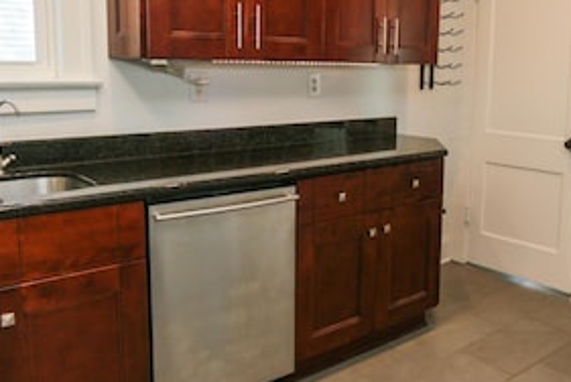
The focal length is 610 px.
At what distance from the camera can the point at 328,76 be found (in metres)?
3.23

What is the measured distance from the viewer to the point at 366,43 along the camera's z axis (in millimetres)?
2861

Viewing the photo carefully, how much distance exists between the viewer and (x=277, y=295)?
8.05 ft

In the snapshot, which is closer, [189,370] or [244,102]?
[189,370]

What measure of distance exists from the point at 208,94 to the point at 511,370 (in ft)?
6.09

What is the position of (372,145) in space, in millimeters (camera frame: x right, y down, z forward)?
(453, -237, 3062)

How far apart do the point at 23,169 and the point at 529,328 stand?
250cm

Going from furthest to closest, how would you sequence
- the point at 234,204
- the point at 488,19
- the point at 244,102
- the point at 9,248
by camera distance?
the point at 488,19 → the point at 244,102 → the point at 234,204 → the point at 9,248

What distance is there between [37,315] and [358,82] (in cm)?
209

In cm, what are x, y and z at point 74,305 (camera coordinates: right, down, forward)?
(-65, 35, 201)

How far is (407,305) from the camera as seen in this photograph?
117 inches

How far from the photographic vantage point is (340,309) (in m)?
2.70

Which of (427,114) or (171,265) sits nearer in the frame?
(171,265)

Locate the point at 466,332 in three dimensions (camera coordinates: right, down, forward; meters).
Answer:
(0.94, 0.72, 3.10)

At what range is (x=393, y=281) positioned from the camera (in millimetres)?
2896

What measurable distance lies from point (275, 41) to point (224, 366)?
1309mm

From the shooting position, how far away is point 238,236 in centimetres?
230

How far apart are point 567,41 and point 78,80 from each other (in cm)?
261

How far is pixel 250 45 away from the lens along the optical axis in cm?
247

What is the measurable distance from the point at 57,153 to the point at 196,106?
24.8 inches

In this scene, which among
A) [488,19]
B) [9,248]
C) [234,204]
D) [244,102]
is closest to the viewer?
[9,248]

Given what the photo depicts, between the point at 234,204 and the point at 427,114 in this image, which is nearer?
the point at 234,204

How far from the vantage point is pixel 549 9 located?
3.37 metres
